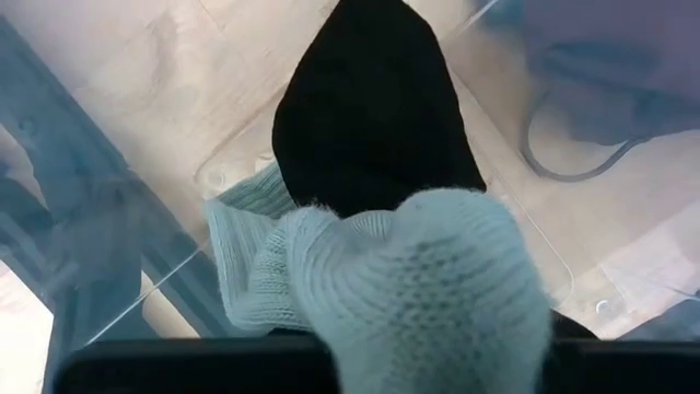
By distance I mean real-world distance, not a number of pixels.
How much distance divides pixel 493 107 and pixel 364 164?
0.280ft

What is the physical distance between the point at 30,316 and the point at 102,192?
8.8 centimetres

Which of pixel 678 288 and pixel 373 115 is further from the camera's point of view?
pixel 678 288

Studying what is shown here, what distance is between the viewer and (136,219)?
7.40 inches

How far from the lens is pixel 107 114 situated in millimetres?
181

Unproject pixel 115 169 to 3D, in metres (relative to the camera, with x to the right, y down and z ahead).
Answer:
(-0.125, -0.017, 0.186)

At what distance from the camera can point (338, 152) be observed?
0.407 ft

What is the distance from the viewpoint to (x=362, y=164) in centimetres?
12.3

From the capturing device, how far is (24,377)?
0.212m

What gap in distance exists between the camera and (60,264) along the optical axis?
18.7cm

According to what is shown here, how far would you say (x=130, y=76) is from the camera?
0.581ft

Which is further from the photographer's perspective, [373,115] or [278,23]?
[278,23]

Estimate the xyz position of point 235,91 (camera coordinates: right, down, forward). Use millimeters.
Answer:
(-58, -54, 176)

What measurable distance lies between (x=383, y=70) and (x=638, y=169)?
141 millimetres

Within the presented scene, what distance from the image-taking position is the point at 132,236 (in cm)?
18.8

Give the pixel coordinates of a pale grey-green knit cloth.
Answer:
(421, 278)

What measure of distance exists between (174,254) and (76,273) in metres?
0.053

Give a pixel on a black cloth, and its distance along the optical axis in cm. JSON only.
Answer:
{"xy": [372, 109], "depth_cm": 12.4}

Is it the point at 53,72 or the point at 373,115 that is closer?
the point at 373,115
